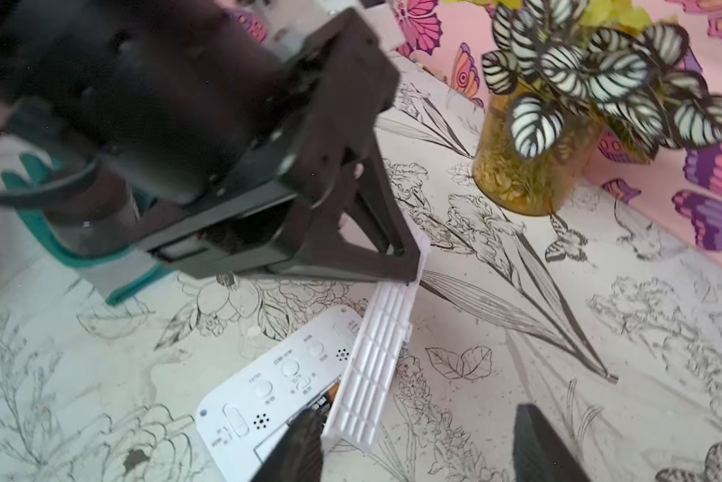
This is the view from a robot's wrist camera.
**Question:** What's the spacing between the jaw tips and the white ribbed battery cover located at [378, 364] (centimeters)?
**Answer:** Looks like 7.4 cm.

**Question:** the 3d offset from hand to the potted plant in hand frame
I need it in centimeters.
**Answer:** It's 12.3 cm to the right, 1.0 cm up and 27.4 cm forward.

